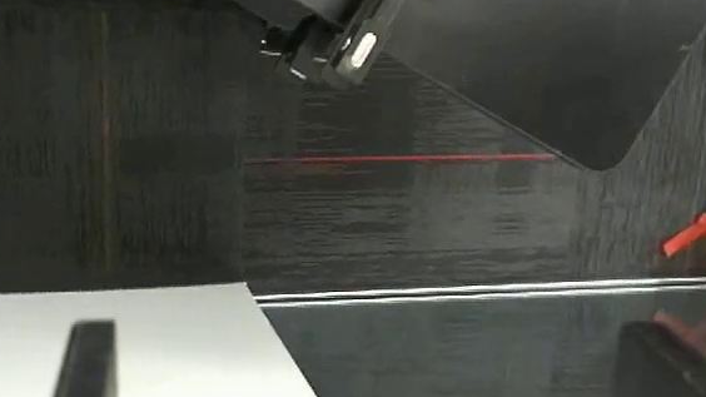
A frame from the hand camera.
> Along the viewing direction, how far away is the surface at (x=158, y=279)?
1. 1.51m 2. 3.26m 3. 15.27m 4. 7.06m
1
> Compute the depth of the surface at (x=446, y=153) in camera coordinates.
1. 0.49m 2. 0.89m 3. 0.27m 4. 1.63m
4
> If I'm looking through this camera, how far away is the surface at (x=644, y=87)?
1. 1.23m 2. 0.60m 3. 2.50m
2
